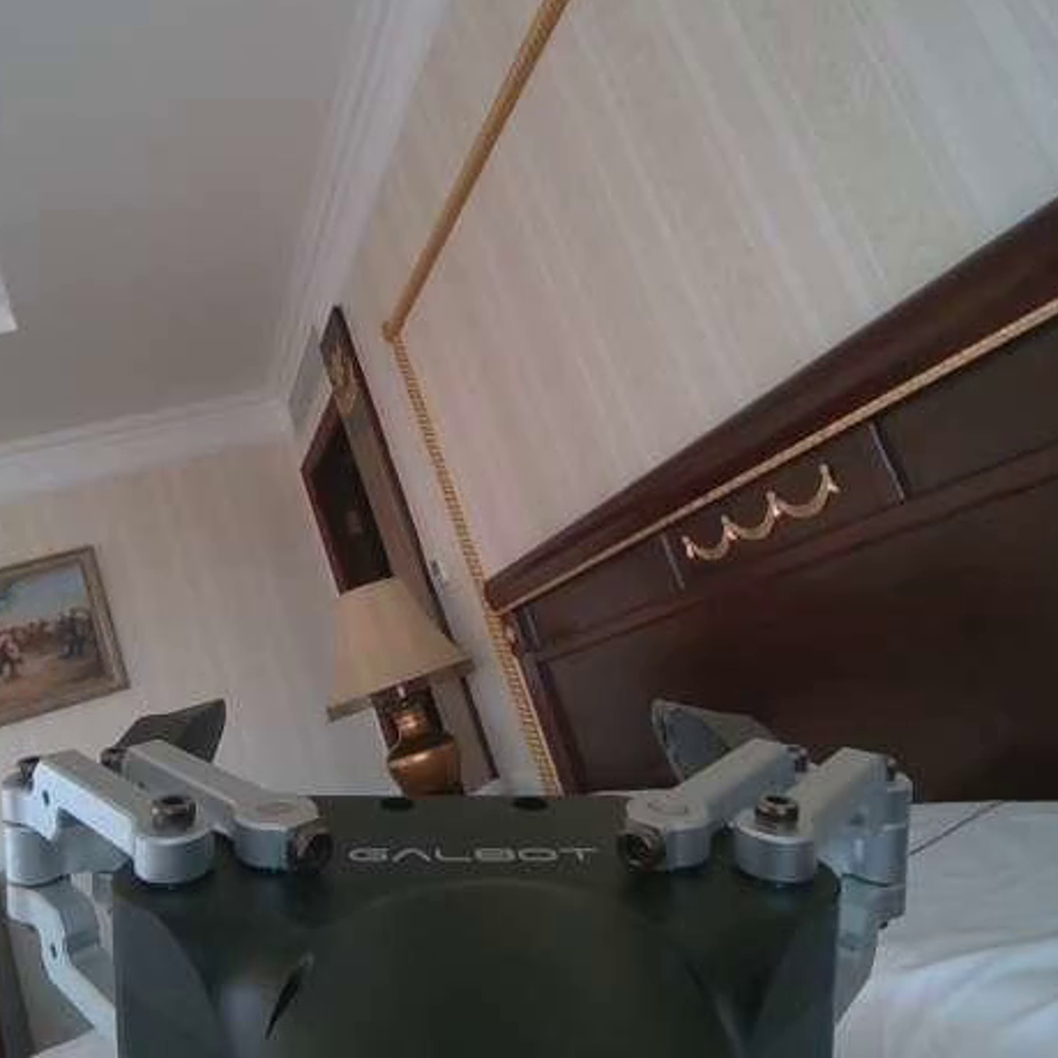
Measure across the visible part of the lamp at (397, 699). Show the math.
Physical size ≈ 53.6 cm
Edges: (392, 776), (405, 585)
Size in pixels = √((405 - 392)² + (776 - 585)²) = 191 px
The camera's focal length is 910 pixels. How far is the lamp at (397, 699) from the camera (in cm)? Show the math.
Depth = focal length × physical size / size in pixels = 910 × 53.6 / 191 = 255.4 cm
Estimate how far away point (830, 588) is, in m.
1.199
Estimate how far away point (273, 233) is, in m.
2.923
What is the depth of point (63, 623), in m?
3.644
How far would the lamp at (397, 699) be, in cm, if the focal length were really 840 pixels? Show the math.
Depth = focal length × physical size / size in pixels = 840 × 53.6 / 191 = 235.7 cm
